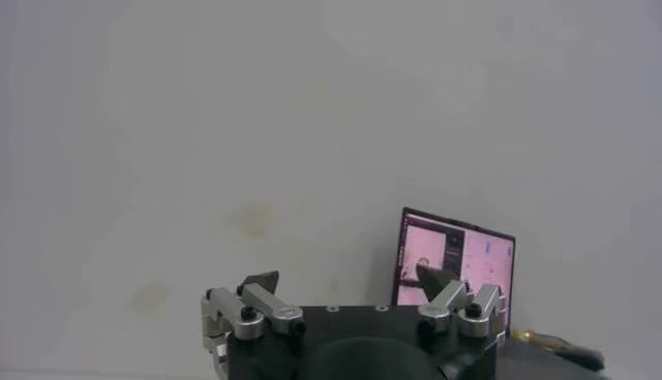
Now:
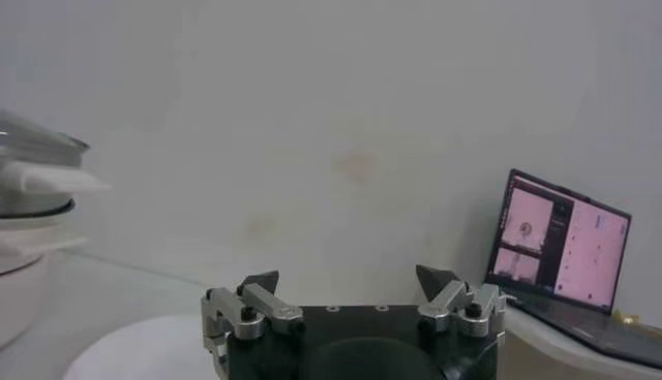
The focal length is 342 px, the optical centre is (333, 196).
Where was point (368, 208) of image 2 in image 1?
[269, 259]
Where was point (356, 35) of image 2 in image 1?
[241, 88]
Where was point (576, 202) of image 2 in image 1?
[467, 232]
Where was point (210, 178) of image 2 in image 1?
[85, 247]
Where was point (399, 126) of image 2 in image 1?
[294, 174]
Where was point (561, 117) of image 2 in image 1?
[446, 153]
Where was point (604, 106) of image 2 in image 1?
[482, 141]
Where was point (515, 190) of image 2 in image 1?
[409, 227]
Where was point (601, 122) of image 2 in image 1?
[482, 155]
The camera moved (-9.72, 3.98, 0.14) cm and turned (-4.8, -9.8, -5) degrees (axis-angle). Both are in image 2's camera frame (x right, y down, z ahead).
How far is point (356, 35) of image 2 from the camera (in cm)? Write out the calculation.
In image 1: (241, 88)
Lens distortion: small
Without the rotation = (241, 88) rotated by (4.8, 9.8, 5) degrees = (311, 54)
Parallax in x = 311 - 356 = -45 px
Pixels from centre = 311 - 333 = -22 px
Depth = (focal length * move right - pixels from centre * move ahead) / parallax = (342 * (-9.72) - (-22) * 0.14) / (-45) = (-3324.24 - (-3.08)) / (-45) = -3321.16 / (-45) = 73.8 cm
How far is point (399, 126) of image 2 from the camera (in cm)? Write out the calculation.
In image 1: (294, 174)
Lens distortion: small
Without the rotation = (294, 174) rotated by (4.8, 9.8, 5) degrees = (356, 144)
Parallax in x = 356 - 399 = -43 px
Pixels from centre = 356 - 333 = 23 px
Depth = (focal length * move right - pixels from centre * move ahead) / parallax = (342 * (-9.72) - 23 * 0.14) / (-43) = (-3324.24 - 3.22) / (-43) = -3327.46 / (-43) = 77.4 cm
